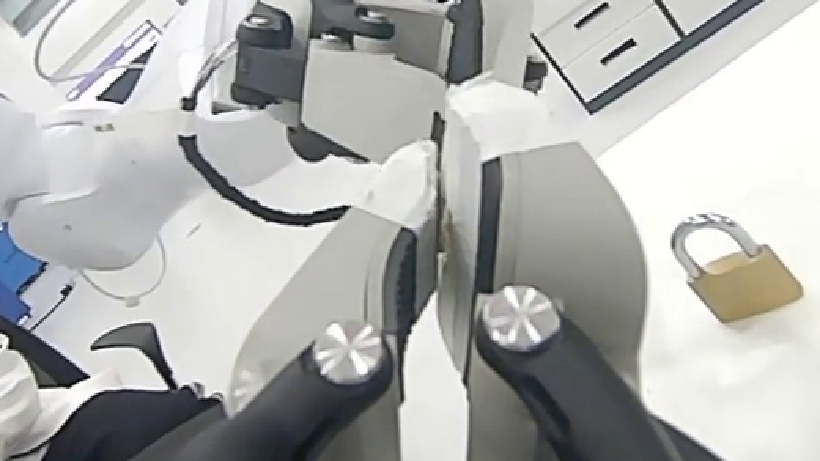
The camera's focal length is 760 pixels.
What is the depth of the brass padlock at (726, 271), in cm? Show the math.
Real size ≈ 3.9 cm
Opposite edges: (698, 296), (757, 245)
Apparent size = √((757 − 698)² + (296 − 245)²) = 78 px
Depth = focal length × real size / apparent size = 760 × 3.9 / 78 = 38.0 cm
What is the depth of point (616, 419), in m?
0.076
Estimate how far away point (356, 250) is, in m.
0.098
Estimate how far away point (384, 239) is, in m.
0.100
